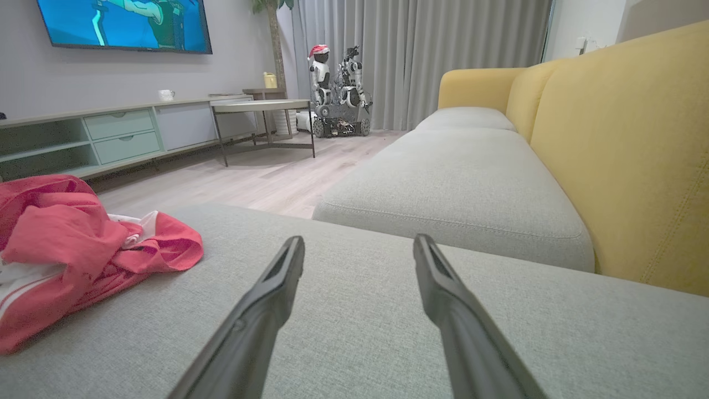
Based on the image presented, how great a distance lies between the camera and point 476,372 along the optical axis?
6.0cm

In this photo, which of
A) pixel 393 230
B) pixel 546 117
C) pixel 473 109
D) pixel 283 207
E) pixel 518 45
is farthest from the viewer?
pixel 518 45

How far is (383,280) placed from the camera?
0.934ft

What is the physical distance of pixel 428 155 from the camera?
0.80 m

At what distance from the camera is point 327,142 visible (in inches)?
114.73

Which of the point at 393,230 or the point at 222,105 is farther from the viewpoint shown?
the point at 222,105

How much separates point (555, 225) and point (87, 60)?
8.711 feet

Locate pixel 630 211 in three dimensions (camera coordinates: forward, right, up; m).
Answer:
(0.418, 0.437, 0.016)

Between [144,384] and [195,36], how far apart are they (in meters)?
2.98

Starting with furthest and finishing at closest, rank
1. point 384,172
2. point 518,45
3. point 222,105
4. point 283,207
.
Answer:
point 518,45, point 222,105, point 283,207, point 384,172

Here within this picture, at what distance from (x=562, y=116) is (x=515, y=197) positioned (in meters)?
0.52

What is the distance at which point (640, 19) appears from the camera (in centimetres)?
101.3

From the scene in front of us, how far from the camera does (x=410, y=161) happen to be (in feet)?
2.46

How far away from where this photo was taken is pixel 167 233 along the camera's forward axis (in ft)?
1.19

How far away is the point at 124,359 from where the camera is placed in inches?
8.24

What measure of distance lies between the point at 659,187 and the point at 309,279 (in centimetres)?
49.2

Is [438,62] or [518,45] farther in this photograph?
[438,62]

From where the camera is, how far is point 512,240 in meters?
0.47

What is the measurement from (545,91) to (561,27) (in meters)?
1.65

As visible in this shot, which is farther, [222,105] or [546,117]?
[222,105]

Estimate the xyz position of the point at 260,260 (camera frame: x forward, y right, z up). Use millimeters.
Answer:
(325, -113, -46)

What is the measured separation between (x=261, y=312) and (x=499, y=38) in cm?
370.9

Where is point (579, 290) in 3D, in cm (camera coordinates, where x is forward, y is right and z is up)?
(27.3, 23.0, -7.1)
